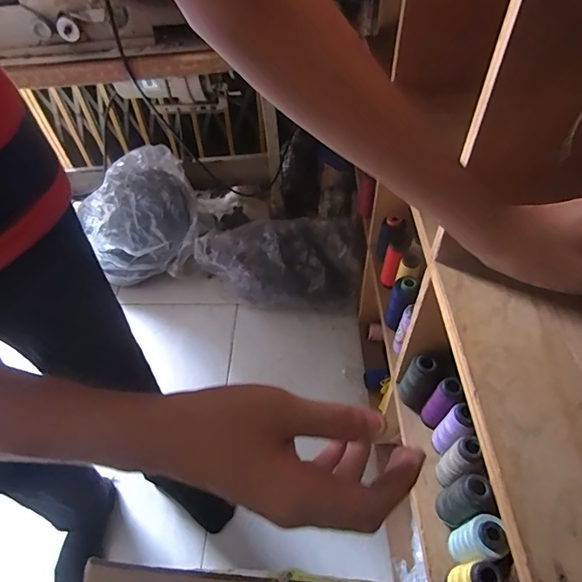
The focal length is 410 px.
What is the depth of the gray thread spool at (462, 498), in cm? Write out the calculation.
Edges: (435, 510), (492, 491)
Real size ≈ 7.9 cm
Size in pixels = √((492 - 435)² + (510 - 491)²) = 60 px
Depth = focal length · real size / size in pixels = 410 · 7.9 / 60 = 54.0 cm
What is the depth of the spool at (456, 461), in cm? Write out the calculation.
Edges: (435, 469), (481, 453)
Real size ≈ 7.0 cm
Size in pixels = √((481 - 435)² + (469 - 453)²) = 49 px
Depth = focal length · real size / size in pixels = 410 · 7.0 / 49 = 58.6 cm
